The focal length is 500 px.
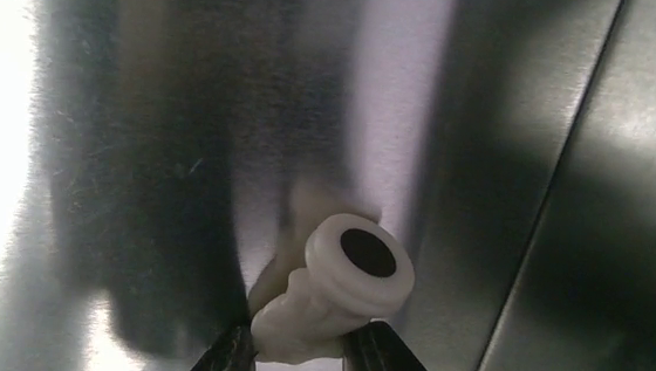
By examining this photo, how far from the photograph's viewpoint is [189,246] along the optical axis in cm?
8.6

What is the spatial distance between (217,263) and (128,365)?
0.028 meters

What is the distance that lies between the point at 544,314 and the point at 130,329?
3.45 inches

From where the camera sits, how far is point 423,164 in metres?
0.090

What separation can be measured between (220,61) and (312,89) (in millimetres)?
15

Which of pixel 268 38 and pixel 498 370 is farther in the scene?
pixel 498 370

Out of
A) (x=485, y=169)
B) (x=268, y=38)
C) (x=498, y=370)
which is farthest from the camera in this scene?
(x=498, y=370)

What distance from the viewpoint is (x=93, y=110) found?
7.2 centimetres

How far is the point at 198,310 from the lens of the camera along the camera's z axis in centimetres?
9.3

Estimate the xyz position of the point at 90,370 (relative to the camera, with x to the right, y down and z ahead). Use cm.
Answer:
(-4.5, 3.5, 9.3)

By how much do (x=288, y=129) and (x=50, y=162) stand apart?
0.122 feet

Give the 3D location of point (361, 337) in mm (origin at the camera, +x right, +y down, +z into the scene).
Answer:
(6, 26, 87)

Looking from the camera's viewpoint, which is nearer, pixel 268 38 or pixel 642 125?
pixel 268 38

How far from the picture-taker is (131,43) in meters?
0.070

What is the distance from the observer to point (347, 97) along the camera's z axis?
0.081 m

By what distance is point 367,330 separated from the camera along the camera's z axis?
0.089 m

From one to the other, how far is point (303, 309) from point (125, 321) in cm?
3.3

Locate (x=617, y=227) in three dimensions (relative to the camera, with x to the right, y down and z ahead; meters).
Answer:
(0.060, 0.009, 0.108)

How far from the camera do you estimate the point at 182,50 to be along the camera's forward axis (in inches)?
2.82

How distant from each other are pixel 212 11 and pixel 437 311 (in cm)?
7.5

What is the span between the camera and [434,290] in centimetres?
10.4

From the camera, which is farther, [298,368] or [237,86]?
[298,368]

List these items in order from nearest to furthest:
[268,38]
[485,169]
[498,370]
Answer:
[268,38], [485,169], [498,370]
